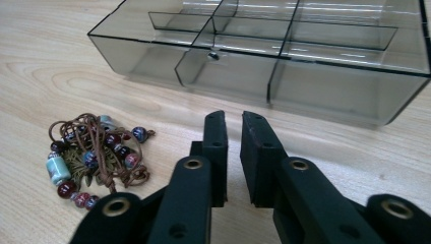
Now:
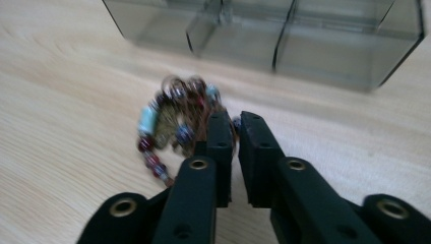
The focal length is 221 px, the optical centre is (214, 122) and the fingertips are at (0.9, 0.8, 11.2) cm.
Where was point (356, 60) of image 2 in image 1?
[360, 94]
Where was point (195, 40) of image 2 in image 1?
[186, 74]
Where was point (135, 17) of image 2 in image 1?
[125, 53]
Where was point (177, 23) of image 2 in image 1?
[169, 58]
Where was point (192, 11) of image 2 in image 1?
[183, 46]
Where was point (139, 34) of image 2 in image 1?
[130, 69]
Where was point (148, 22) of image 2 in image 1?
[140, 58]
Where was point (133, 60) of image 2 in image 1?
[125, 95]
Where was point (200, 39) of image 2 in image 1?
[193, 72]
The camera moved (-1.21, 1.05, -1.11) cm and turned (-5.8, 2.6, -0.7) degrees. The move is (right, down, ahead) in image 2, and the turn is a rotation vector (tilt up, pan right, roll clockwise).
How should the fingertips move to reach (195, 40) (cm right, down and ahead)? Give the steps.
Match in image 1: (186, 74)
Lens distortion: small
Without the rotation = (186, 74) rotated by (5.8, -2.6, 0.7) degrees = (176, 49)
Disparity in x = 176 − 195 = -19 px
Pixels from centre = 176 − 214 = -38 px
Depth = (focal length × move right − pixels from centre × move ahead) ÷ disparity = (221 × (-1.21) − (-38) × (-1.11)) ÷ (-19) = (-267.41 − 42.18) ÷ (-19) = -309.59 ÷ (-19) = 16.3 cm
Right of the camera = (x − centre x) × depth ÷ focal length = (195 − 214) × 16.3 ÷ 221 = -1.4 cm
Down from the camera = (y − centre y) × depth ÷ focal length = (40 − 122) × 16.3 ÷ 221 = -6.0 cm
Offset = (right, down, depth) − fingertips = (-1.4, -6.0, 16.3) − (0.9, 0.8, 11.2) = (-2.3, -6.8, 5.1) cm
Would closing now pinch that exact spot? no
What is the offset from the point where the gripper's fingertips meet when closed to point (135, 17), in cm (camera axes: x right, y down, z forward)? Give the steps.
Match in image 1: (125, 53)
Lens distortion: small
Without the rotation = (125, 53) rotated by (5.8, -2.6, 0.7) degrees = (110, 25)
Disparity in x = 110 − 135 = -25 px
Pixels from centre = 110 − 214 = -104 px
Depth = (focal length × move right − pixels from centre × move ahead) ÷ disparity = (221 × (-1.21) − (-104) × (-1.11)) ÷ (-25) = (-267.41 − 115.44) ÷ (-25) = -382.85 ÷ (-25) = 15.3 cm
Right of the camera = (x − centre x) × depth ÷ focal length = (135 − 214) × 15.3 ÷ 221 = -5.5 cm
Down from the camera = (y − centre y) × depth ÷ focal length = (17 − 122) × 15.3 ÷ 221 = -7.3 cm
Offset = (right, down, depth) − fingertips = (-5.5, -7.3, 15.3) − (0.9, 0.8, 11.2) = (-6.4, -8.1, 4.1) cm
Would closing now pinch that exact spot? no
